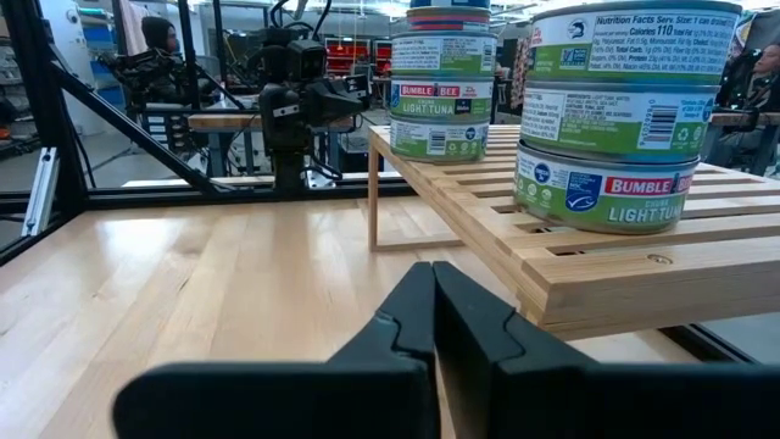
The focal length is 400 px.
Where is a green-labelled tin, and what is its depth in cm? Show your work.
Location: (594, 195)
Edge pixels: (599, 230), (607, 162)
Size in the image = sqrt((607 - 599)^2 + (230 - 162)^2) = 68 px
Physical size ≈ 3.3 cm
Depth = focal length * physical size / size in the image = 400 * 3.3 / 68 = 19.4 cm
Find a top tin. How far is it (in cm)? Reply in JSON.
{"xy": [627, 42], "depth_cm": 16.7}
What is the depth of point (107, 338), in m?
0.36
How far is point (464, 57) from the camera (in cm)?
29.9
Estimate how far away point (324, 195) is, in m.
0.75
